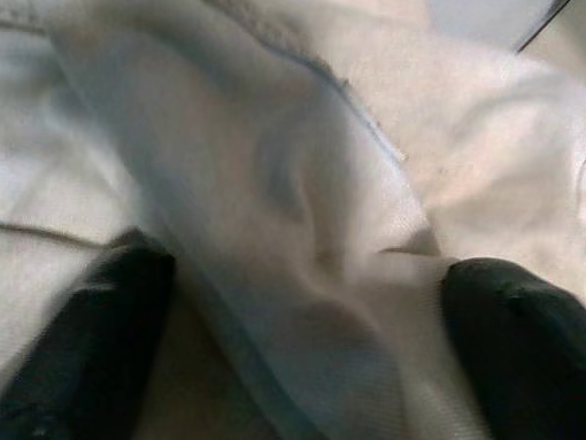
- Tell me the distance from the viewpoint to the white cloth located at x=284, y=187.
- The range from the camera to the white cloth located at x=284, y=187 is 91 millimeters.
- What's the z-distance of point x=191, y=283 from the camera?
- Point x=191, y=283 sits 91 millimeters from the camera.
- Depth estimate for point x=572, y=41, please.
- The distance between the lens and point x=572, y=41 is 253 millimeters.
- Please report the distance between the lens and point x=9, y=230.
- From where the picture was taken, point x=9, y=230 is about 89 millimeters away.
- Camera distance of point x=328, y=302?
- In camera coordinates, point x=328, y=302 has a depth of 82 millimeters.
